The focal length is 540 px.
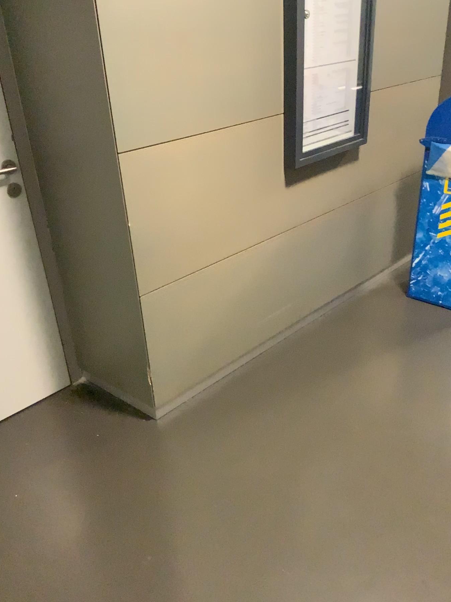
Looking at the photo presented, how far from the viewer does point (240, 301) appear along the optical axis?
7.72 feet

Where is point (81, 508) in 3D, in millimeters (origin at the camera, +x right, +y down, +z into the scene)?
(-485, 697, 1820)

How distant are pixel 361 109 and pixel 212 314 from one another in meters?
1.20

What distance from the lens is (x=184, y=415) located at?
2.24 meters

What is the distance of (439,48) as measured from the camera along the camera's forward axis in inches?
114

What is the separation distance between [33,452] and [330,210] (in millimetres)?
1710

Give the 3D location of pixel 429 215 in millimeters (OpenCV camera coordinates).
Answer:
(1028, -431, 2717)

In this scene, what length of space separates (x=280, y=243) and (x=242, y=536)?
1.24 m

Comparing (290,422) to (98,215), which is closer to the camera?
(98,215)

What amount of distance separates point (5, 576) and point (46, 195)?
1301 mm

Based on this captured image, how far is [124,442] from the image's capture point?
210 cm

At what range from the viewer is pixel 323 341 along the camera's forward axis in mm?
2656

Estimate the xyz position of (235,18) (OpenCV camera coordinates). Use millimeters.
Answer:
(33, -974, 1849)

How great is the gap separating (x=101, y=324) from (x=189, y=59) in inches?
41.0

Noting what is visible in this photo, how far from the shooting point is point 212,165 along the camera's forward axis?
6.53ft

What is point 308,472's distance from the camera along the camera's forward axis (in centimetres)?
191

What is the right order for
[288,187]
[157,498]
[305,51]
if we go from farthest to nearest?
1. [288,187]
2. [305,51]
3. [157,498]

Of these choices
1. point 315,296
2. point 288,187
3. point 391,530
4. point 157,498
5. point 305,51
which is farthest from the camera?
point 315,296

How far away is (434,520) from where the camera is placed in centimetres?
171

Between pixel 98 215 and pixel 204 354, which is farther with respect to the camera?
pixel 204 354

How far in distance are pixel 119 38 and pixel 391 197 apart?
1905 millimetres

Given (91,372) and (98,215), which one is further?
(91,372)

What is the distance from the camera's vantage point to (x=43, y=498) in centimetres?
187
